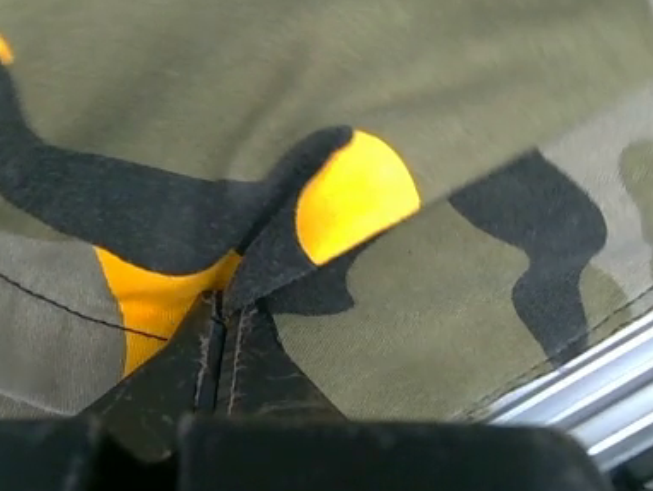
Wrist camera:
(1) Need to know the nearer one: the spot at 265,289 or the spot at 544,490.
Solution: That would be the spot at 544,490.
(2) Compare the depth of the spot at 375,247 and the spot at 214,7. Which is farther?
Solution: the spot at 375,247
(3) Taking depth into account, what's the distance between the spot at 265,397 and the spot at 375,247?
Solution: I'd say 69 millimeters.
(4) Depth check: which is nearer the camera, the spot at 436,272 or the spot at 57,64?
Solution: The spot at 57,64 is closer to the camera.
(5) Find the depth of the spot at 265,397.
Solution: Its depth is about 87 millimeters.
(6) How far off is the spot at 214,7 from the spot at 265,289?
Solution: About 55 millimeters.
